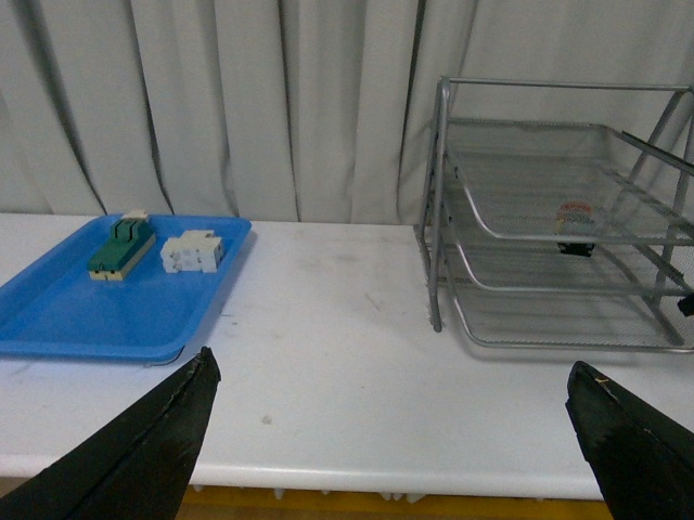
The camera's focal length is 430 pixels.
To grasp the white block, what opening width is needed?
About 8.6 cm across.

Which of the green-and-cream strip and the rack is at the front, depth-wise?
The rack is the nearer one.

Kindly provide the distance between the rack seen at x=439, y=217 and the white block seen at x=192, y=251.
Just about 33.8 cm.

